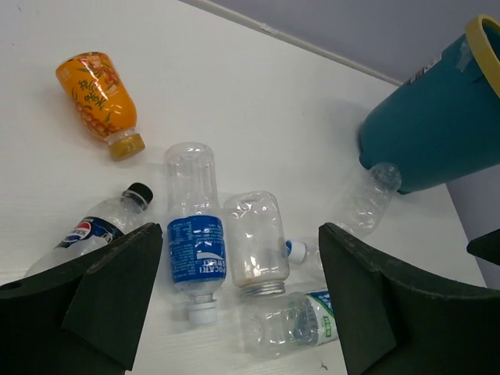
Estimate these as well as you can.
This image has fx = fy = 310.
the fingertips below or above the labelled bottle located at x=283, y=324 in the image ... above
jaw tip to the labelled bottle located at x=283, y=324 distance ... 23 centimeters
